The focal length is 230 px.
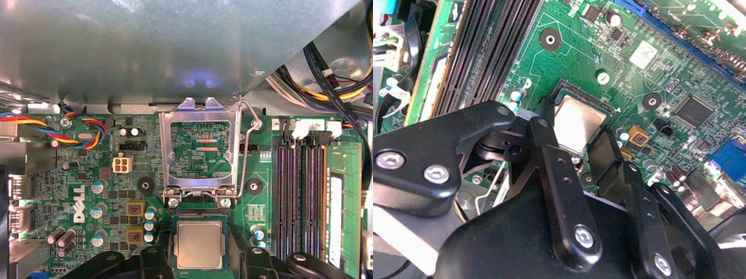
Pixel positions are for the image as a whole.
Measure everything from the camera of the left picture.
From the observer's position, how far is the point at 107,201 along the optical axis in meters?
0.161

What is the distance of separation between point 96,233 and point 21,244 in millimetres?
46

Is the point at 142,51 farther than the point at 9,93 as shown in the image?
No

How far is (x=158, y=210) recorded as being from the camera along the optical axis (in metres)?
0.161

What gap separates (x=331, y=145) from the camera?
14.6cm

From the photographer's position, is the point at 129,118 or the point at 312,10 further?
the point at 129,118

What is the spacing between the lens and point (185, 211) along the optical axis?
15.3cm

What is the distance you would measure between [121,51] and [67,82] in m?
0.052

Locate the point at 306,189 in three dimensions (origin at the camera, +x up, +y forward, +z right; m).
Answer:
(-0.032, 0.155, 0.081)

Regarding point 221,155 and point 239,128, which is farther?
point 221,155

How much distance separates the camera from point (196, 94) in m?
0.138

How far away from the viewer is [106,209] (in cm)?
16.1

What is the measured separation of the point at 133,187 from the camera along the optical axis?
0.528 feet

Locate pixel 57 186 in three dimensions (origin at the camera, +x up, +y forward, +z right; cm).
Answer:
(-3.1, 16.1, -9.1)

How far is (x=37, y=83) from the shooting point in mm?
112

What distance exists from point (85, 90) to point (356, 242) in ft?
0.562

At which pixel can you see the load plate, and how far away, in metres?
(164, 151), 0.144 metres
